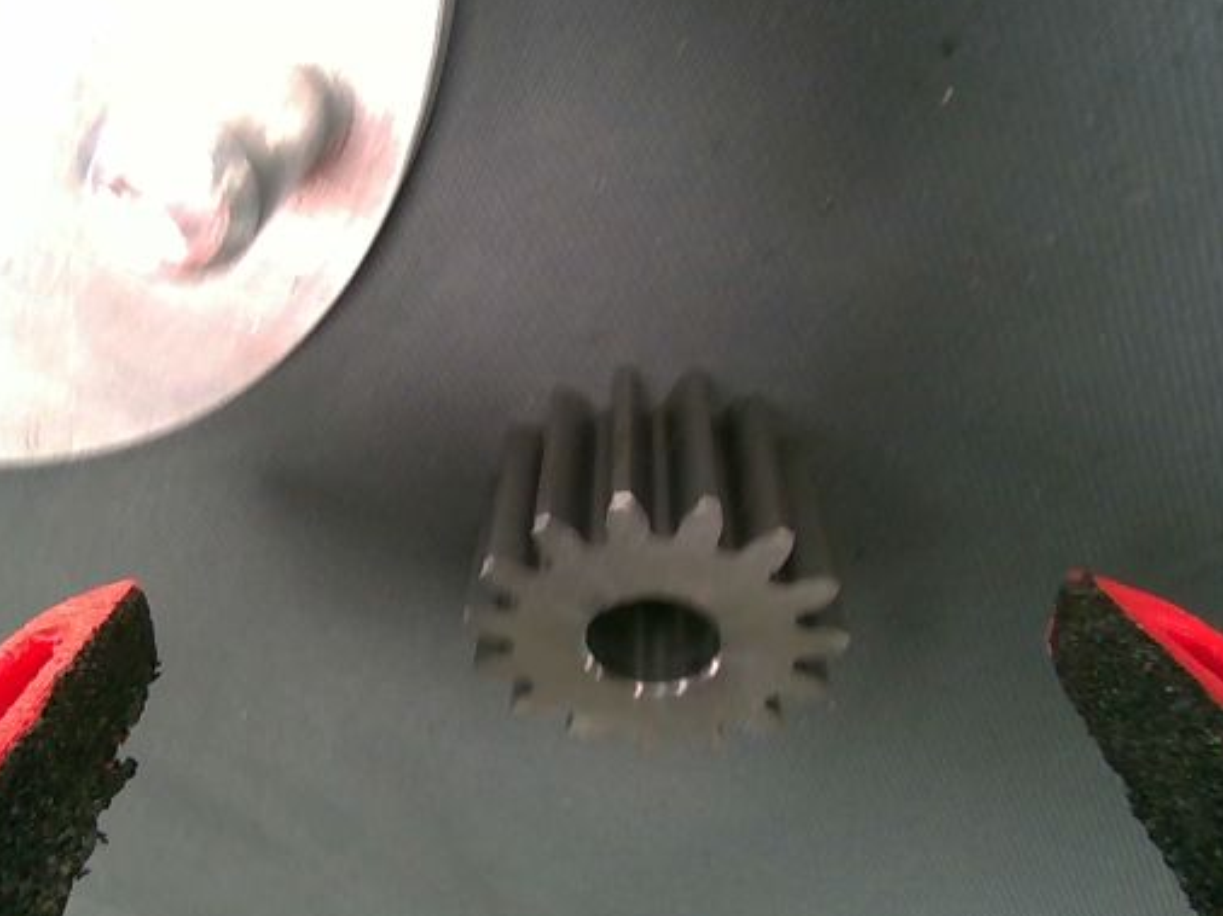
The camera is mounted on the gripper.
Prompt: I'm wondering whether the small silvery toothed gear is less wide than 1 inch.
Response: no

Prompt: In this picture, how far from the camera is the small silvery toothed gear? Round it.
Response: In camera coordinates, the small silvery toothed gear has a depth of 4 inches.

